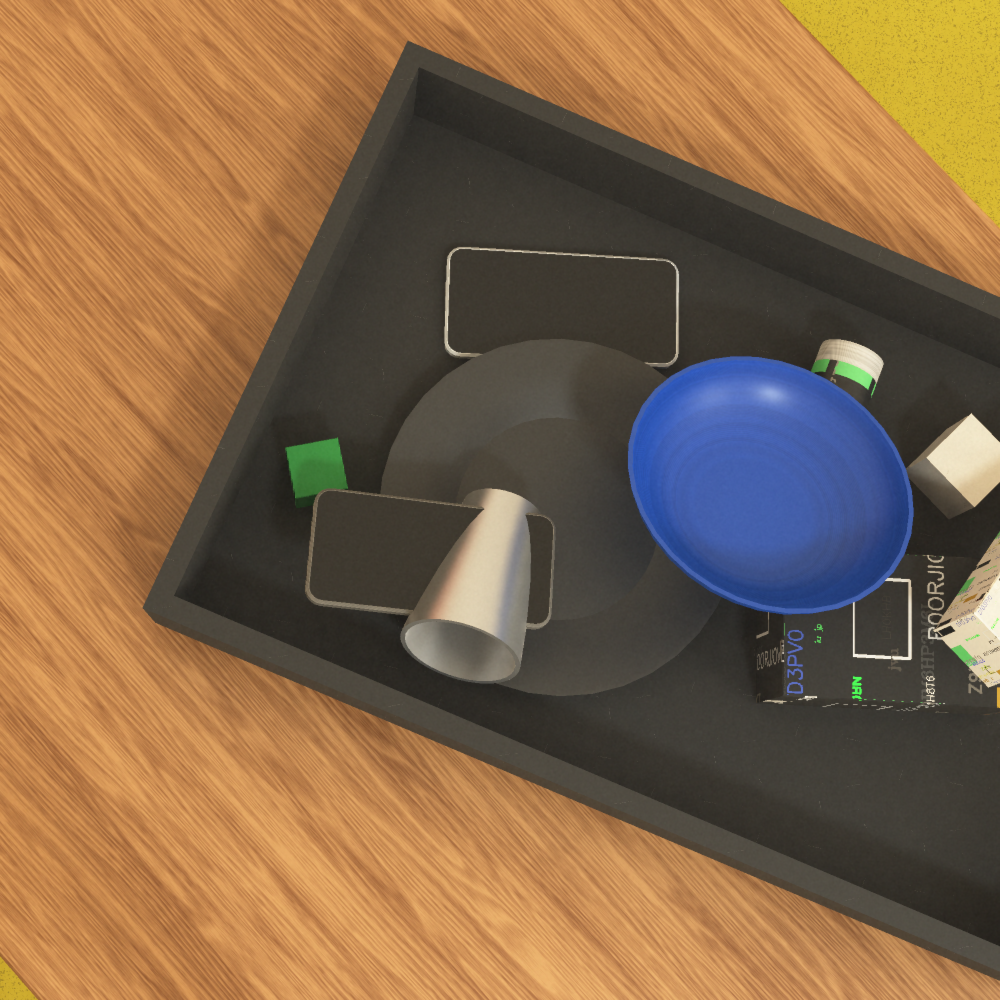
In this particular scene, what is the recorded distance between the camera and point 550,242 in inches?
43.71

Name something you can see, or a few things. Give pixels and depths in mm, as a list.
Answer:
- box (875, 648): 1013 mm
- block (315, 469): 1029 mm

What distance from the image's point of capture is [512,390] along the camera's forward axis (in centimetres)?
107.6

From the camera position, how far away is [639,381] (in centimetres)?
108.1

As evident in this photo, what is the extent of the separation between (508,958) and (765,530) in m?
0.31

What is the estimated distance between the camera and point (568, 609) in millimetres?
1059

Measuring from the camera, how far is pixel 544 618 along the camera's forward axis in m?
1.00

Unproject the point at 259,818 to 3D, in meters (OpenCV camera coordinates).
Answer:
(-0.151, 0.199, 1.020)

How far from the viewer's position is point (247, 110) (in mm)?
1109

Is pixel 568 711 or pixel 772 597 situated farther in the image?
pixel 568 711

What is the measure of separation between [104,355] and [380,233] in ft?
0.66

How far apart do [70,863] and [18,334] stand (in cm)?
34.1

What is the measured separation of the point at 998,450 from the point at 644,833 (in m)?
0.34

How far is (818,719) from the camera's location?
41.98 inches

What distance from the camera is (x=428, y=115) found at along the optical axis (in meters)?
1.11

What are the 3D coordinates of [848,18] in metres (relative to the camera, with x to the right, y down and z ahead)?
(0.424, -0.586, 1.983)

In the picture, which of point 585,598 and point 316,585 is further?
point 585,598
